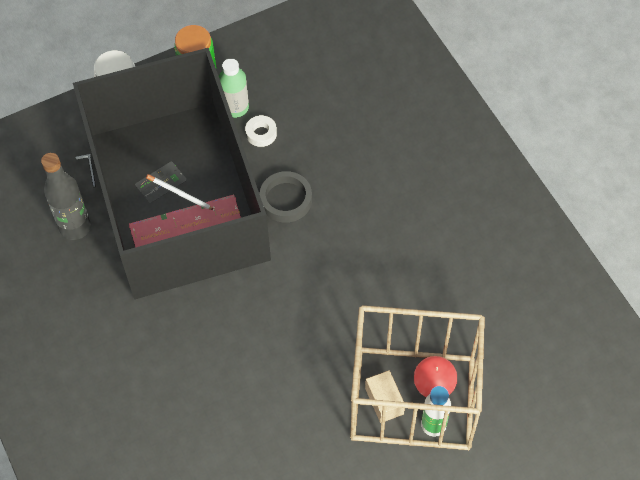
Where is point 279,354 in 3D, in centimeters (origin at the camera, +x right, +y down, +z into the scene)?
(-7.2, 20.3, 221.1)

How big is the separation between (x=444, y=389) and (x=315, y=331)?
0.304 m

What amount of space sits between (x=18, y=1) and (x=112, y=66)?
1542 millimetres

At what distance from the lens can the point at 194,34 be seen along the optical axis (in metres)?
2.365

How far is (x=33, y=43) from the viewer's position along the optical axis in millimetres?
3685

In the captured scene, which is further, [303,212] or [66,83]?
[66,83]

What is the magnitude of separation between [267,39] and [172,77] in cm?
27.6

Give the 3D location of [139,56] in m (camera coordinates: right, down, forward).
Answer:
(-0.530, -0.539, 3.657)

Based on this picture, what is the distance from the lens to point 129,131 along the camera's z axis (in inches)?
96.12

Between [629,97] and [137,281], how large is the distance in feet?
6.161

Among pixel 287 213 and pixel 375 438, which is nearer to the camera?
pixel 375 438

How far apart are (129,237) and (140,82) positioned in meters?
0.293

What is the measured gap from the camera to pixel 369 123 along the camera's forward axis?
2447 mm

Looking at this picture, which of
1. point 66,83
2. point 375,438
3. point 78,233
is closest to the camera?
point 375,438

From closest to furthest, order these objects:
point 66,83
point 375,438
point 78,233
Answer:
point 375,438, point 78,233, point 66,83

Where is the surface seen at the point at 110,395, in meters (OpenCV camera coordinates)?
(-0.366, 0.272, 2.178)

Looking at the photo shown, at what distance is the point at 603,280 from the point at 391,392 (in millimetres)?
462

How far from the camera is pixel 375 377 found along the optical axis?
2139mm

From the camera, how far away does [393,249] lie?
2311 millimetres

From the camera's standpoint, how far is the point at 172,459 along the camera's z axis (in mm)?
2120

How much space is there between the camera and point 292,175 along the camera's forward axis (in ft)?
7.753

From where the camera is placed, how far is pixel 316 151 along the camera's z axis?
2.417 m
